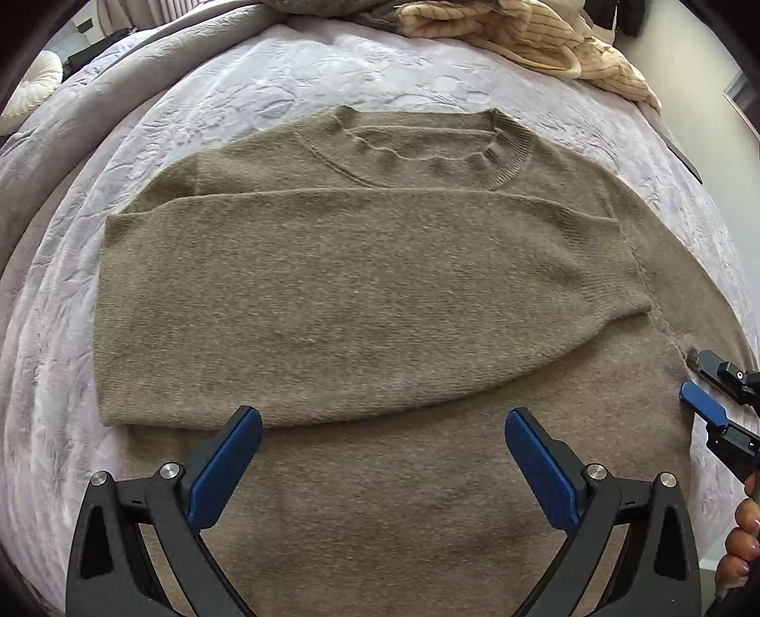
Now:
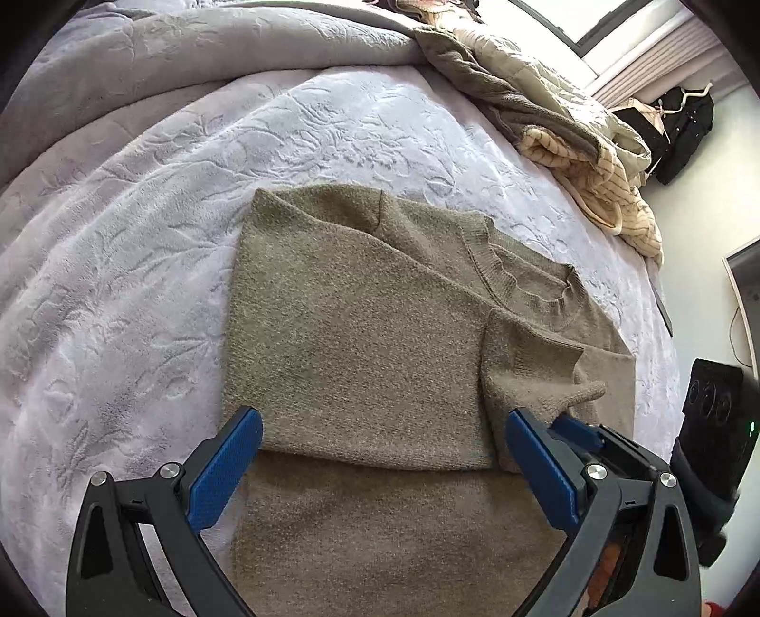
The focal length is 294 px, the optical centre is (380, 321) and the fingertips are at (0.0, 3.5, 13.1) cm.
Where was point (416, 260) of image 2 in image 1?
[234, 193]
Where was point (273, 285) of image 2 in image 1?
[112, 286]
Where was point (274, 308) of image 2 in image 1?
[112, 304]
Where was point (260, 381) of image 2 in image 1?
[103, 367]
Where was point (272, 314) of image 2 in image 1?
[111, 309]
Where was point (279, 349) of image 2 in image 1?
[112, 336]
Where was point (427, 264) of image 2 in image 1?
[252, 189]
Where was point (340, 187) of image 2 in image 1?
[162, 173]
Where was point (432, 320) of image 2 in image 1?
[254, 244]
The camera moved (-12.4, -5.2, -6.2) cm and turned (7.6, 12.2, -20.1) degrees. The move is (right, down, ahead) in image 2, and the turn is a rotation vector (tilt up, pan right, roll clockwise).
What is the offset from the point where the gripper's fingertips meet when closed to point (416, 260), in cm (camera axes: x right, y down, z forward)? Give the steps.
Same point in image 1: (234, 193)
Lens distortion: noticeable, but triangulation still works here
Corrected for the turn = (234, 193) rotated by (-7.6, -12.2, 20.1) degrees = (212, 170)
Parallax in x = 212 - 416 = -204 px
Pixels from centre = 212 - 380 = -168 px
Depth = (focal length * move right - pixels from centre * move ahead) / parallax = (294 * (-12.4) - (-168) * (-6.2)) / (-204) = (-3645.6 - 1041.6) / (-204) = -4687.2 / (-204) = 23.0 cm
Right of the camera = (x - centre x) * depth / focal length = (416 - 380) * 23.0 / 294 = 2.8 cm
Down from the camera = (y - centre y) * depth / focal length = (260 - 321) * 23.0 / 294 = -4.8 cm
Offset = (right, down, depth) - fingertips = (2.8, -4.8, 23.0) - (0.0, 3.5, 13.1) = (2.8, -8.3, 9.9) cm
Between the fingers? no
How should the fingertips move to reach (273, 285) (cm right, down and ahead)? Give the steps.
Same point in image 1: (112, 286)
Lens distortion: too large to triangulate
Depth by eye ≈ 16.4 cm
Right of the camera ≈ -6.3 cm
Down from the camera ≈ -2.1 cm
Offset = (right, down, depth) - fingertips = (-6.3, -2.1, 16.4) - (0.0, 3.5, 13.1) = (-6.3, -5.6, 3.3) cm
Between the fingers? no
